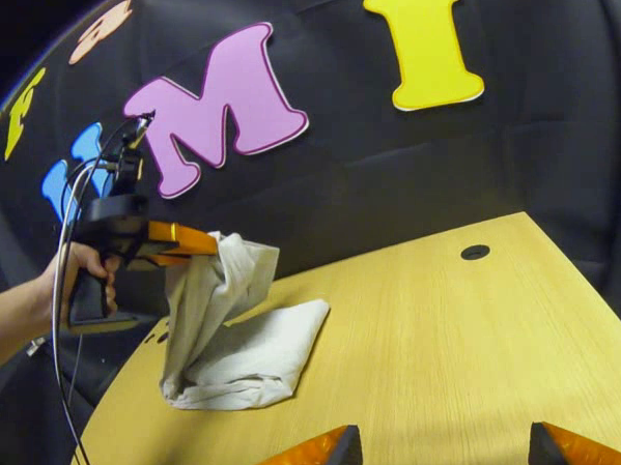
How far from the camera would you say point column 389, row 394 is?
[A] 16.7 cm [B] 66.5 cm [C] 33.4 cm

[C] 33.4 cm

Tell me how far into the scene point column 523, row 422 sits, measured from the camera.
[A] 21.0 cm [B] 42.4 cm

[A] 21.0 cm

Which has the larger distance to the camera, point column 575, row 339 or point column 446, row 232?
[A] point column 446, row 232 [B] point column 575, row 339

[A] point column 446, row 232

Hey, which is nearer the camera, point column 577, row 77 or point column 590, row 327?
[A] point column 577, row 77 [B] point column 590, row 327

[B] point column 590, row 327

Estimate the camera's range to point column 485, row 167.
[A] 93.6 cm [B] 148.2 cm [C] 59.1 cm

[C] 59.1 cm

